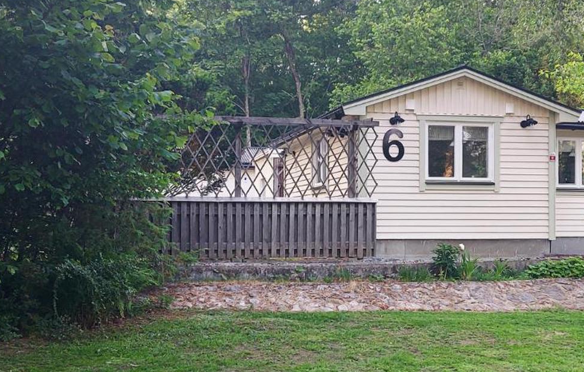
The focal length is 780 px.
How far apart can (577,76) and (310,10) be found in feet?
40.8

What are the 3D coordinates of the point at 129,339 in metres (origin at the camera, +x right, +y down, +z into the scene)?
(-1.48, 1.40, 7.33)

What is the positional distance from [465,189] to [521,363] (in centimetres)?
628

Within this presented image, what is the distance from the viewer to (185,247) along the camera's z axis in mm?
11095

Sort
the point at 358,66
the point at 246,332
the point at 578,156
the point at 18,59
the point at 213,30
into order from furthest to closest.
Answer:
the point at 358,66, the point at 213,30, the point at 578,156, the point at 246,332, the point at 18,59

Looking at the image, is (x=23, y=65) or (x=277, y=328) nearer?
(x=23, y=65)

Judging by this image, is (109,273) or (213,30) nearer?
(109,273)

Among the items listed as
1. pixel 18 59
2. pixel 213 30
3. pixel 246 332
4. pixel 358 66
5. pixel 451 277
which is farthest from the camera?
pixel 358 66

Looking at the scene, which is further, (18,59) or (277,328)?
(277,328)

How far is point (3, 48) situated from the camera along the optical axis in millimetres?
6132

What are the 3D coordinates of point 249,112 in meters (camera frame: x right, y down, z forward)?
(-1.59, -2.78, 29.54)

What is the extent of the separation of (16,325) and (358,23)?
19173 millimetres

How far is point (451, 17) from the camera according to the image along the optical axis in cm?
2290

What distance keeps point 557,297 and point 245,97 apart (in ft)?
65.6

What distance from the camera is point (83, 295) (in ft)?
25.1

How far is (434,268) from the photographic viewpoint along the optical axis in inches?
452

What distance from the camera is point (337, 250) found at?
11.8m

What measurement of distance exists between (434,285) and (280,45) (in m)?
19.2

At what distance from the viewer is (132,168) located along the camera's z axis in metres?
7.60

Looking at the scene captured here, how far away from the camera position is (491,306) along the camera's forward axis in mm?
9816

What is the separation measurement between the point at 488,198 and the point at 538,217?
37.7 inches

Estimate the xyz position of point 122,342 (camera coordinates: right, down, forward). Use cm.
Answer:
(-152, 140, 722)

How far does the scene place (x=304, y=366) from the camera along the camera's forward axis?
6.38 metres
